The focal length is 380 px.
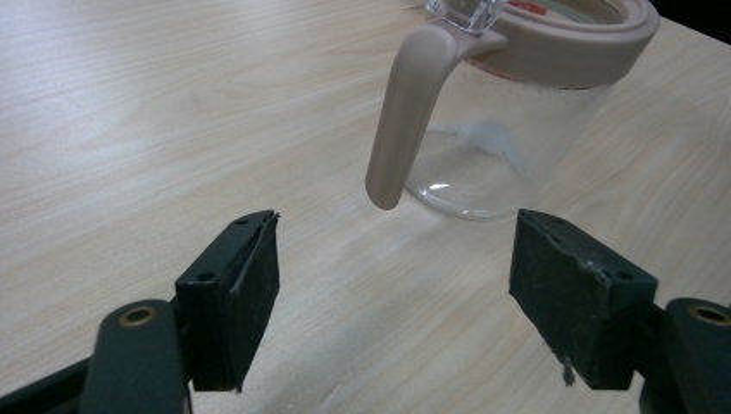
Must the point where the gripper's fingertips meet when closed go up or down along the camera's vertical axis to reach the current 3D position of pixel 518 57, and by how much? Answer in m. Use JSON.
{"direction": "up", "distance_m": 0.054}

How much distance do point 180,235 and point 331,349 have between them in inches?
3.16

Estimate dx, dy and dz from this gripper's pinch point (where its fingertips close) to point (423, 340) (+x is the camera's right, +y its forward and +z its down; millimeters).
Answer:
(12, 29, 43)

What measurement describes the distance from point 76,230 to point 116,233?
0.62 inches

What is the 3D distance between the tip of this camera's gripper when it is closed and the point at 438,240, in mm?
66

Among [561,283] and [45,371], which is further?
[45,371]

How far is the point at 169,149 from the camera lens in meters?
0.189

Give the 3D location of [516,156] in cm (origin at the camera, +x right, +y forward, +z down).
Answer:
(6.1, 15.2, -2.1)

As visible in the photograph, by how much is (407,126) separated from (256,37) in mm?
202

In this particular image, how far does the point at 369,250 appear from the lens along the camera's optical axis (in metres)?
0.165

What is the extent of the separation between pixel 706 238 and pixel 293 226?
0.707 feet

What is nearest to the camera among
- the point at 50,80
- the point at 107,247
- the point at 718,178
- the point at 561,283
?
the point at 561,283

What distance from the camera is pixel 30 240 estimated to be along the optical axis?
14.7cm

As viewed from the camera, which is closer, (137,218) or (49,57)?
(137,218)

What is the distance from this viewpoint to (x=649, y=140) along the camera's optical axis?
252 mm

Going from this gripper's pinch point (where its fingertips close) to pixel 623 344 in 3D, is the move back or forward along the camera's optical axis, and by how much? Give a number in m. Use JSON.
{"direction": "back", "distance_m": 0.054}

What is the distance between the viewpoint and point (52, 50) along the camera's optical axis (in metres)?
0.227

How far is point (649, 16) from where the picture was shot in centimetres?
12.2

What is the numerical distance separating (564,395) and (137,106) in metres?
0.245

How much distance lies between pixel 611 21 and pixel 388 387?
159 mm

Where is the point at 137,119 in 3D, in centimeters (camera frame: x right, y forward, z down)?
(-12.3, 19.9, -4.7)

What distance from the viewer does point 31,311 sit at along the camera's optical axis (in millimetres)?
131

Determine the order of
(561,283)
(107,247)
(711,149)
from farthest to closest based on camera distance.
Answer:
(711,149)
(107,247)
(561,283)

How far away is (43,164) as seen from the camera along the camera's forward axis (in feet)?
0.562

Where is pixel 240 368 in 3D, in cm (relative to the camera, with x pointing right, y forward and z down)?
(-2.1, 6.4, 2.8)

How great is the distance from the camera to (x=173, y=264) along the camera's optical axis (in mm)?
149

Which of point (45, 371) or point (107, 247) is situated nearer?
point (45, 371)
